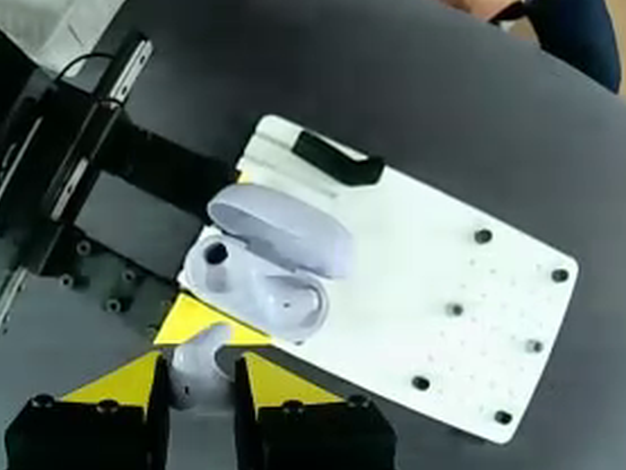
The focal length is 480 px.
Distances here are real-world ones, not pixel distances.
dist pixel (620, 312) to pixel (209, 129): 40.4 centimetres.
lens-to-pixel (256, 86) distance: 38.7 centimetres.
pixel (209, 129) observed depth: 37.8 centimetres.
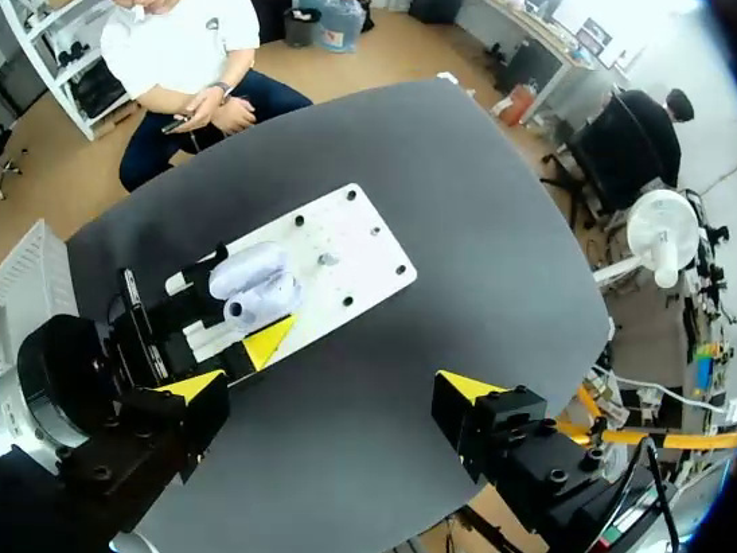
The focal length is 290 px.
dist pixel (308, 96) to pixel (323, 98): 8.9 centimetres.
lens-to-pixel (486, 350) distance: 37.5 centimetres.
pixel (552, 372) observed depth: 39.1 centimetres.
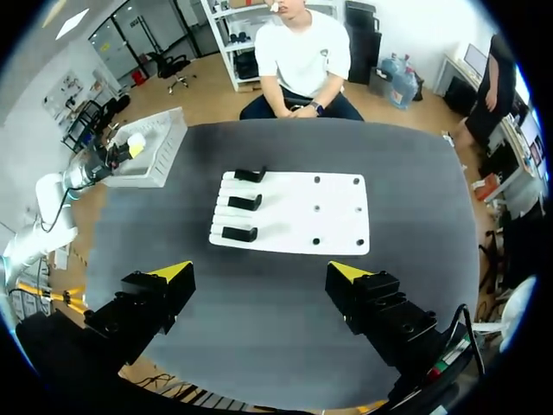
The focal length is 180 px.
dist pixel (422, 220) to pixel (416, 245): 6.0 centimetres.
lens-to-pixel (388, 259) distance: 26.7 centimetres.
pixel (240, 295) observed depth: 29.3 centimetres.
